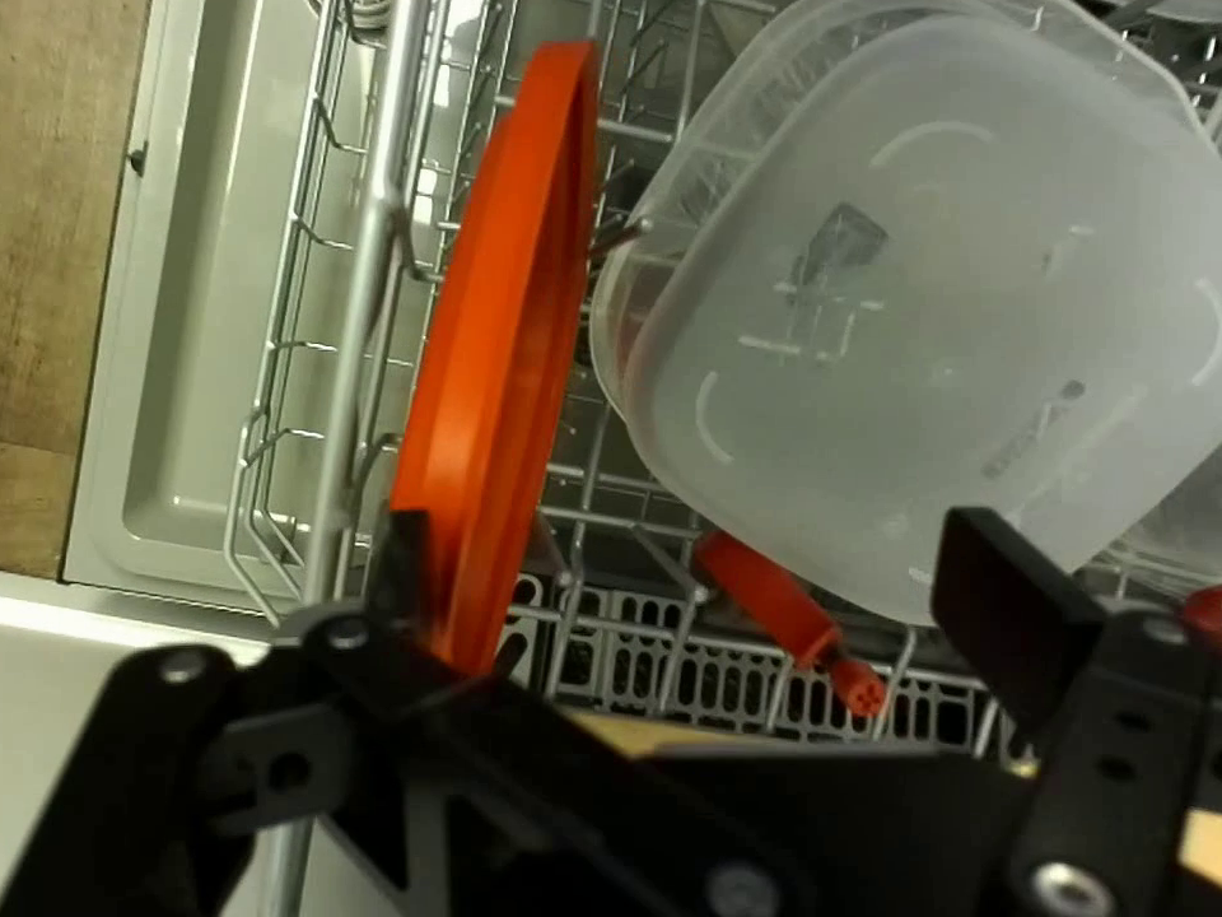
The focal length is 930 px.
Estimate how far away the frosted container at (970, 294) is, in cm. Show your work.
Actual span ≈ 16.4 cm
Edge pixels: (759, 551), (1132, 53)
Apparent span = √((1132 - 759)² + (551 - 53)²) = 622 px
Distance = focal length · actual span / apparent span = 930 · 16.4 / 622 = 24.5 cm
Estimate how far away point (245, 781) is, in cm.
11.2
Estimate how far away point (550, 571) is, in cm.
31.9
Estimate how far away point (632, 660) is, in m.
0.319
